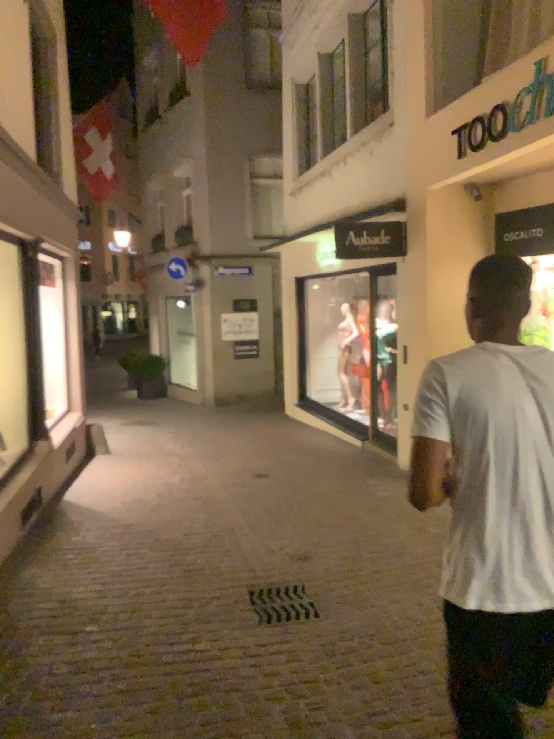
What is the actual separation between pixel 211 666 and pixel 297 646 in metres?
0.46

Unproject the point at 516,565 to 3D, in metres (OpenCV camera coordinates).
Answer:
(0.58, 0.49, 1.50)

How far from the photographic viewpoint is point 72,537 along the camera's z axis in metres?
4.72

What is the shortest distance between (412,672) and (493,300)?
1994 mm

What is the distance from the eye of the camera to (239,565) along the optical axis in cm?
418

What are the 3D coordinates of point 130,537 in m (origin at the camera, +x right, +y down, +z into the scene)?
(-1.11, 1.33, 4.72)

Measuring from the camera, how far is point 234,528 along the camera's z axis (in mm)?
4887

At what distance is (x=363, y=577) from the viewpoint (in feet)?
12.9

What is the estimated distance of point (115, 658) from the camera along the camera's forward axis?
3.01m

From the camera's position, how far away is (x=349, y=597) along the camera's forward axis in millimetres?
3652

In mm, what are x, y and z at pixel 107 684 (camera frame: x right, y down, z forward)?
(-760, 1450, 2793)

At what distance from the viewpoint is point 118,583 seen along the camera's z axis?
154 inches

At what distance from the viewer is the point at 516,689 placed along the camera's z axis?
5.68ft

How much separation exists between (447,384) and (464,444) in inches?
6.0

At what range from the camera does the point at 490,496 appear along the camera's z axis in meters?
1.50

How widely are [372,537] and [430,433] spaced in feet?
10.7

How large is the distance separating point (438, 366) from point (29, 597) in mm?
3156
